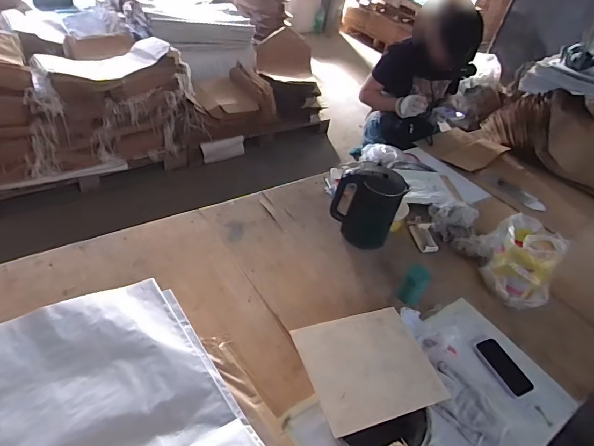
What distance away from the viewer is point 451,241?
1380mm

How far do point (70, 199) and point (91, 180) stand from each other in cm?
15.3

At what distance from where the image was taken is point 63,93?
199.3 cm

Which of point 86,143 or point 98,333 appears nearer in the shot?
point 98,333

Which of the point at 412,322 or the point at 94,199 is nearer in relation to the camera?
the point at 412,322

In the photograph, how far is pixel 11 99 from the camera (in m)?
1.928

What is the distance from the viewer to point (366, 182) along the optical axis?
1.207 m

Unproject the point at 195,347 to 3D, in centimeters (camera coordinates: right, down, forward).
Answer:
(-21.8, 26.6, 88.0)

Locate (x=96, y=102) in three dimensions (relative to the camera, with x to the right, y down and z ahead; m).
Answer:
(-1.032, -0.620, 2.117)

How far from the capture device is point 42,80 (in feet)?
6.441

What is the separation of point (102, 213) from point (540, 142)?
95.44 inches

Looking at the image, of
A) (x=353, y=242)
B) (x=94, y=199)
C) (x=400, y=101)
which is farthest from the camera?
(x=94, y=199)

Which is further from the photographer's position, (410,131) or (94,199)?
(94,199)

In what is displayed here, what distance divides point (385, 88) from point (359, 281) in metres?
1.330

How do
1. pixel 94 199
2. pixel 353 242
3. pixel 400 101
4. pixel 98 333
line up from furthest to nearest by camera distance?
pixel 94 199, pixel 400 101, pixel 353 242, pixel 98 333

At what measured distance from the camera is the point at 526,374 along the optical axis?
1009 mm

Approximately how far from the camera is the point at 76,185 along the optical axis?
2.266 m

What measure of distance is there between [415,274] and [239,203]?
0.601m

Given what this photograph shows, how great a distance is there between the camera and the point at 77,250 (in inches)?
43.05

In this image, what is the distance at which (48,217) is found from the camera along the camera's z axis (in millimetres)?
2242

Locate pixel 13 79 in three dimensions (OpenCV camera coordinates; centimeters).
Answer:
(-135.8, -68.5, 196.8)

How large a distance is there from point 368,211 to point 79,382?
877 mm

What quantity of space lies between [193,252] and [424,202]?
0.774 m
